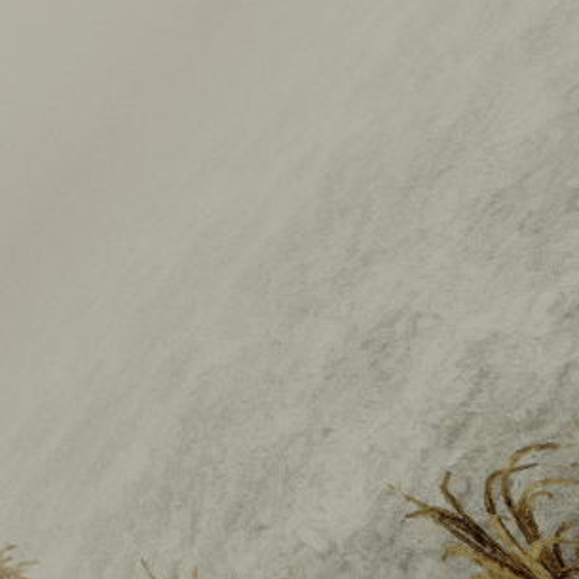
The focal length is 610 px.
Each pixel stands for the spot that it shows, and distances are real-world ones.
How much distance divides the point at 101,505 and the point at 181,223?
11.3 m

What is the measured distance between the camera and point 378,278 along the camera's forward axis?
8.03 m

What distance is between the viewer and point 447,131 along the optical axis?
9525 millimetres

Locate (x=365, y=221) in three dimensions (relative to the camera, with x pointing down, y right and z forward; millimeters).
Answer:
(-925, 1066, 9457)

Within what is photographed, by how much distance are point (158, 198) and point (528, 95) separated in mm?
20023

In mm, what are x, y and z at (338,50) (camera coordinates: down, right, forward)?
(-6276, 1201, 18213)

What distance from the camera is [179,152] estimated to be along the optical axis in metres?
30.3

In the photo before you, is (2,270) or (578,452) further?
(2,270)

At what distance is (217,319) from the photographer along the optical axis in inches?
440

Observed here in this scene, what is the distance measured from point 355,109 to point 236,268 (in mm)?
4132

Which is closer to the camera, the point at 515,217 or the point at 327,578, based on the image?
the point at 327,578

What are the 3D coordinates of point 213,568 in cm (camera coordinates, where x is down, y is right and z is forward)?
(306, -83, 619)

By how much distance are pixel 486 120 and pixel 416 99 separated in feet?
8.63

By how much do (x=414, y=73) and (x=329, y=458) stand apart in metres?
8.42

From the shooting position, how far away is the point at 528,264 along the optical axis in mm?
6181

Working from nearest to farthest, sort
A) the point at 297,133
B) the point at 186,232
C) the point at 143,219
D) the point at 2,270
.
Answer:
the point at 297,133 < the point at 186,232 < the point at 143,219 < the point at 2,270

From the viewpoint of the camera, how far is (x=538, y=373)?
5128 mm

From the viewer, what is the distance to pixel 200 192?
791 inches

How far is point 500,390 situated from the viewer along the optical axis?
17.3 ft

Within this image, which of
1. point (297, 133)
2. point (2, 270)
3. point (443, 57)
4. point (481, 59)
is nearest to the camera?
point (481, 59)

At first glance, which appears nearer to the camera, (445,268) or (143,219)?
(445,268)

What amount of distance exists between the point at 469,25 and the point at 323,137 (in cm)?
336
